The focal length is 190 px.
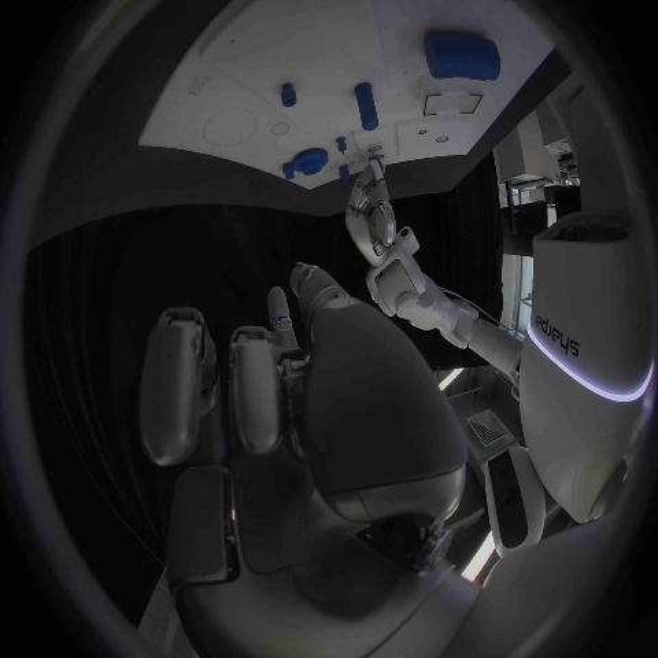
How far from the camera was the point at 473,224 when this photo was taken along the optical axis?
1.040 metres

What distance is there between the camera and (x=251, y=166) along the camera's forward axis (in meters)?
0.243

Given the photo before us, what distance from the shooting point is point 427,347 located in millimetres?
1359

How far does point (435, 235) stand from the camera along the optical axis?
3.701 ft

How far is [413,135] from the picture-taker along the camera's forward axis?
8.18 inches

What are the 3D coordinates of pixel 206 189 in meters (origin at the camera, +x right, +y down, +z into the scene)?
(-0.219, -0.202, 0.262)

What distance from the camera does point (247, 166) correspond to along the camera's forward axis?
0.243m

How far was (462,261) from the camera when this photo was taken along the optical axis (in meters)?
1.134

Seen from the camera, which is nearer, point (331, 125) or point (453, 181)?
point (331, 125)

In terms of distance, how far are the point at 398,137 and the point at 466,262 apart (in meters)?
1.331

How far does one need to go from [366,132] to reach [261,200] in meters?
0.317

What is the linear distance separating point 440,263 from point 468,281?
0.895ft

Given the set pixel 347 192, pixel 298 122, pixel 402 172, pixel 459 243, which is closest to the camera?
pixel 298 122

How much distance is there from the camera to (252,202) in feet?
1.351

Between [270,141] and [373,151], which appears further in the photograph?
[373,151]

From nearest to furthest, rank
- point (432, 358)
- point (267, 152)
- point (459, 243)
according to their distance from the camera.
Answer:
1. point (267, 152)
2. point (459, 243)
3. point (432, 358)

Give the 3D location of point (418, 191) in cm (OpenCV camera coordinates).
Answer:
(34.8, -40.4, 56.4)

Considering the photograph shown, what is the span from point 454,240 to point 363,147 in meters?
1.270

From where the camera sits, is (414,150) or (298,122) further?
(414,150)

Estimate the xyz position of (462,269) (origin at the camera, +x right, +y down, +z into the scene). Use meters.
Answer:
(1.047, -0.350, 1.151)

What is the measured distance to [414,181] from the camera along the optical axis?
462 mm

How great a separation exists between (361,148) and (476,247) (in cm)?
139.1

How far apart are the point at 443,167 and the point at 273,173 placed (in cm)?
41.8
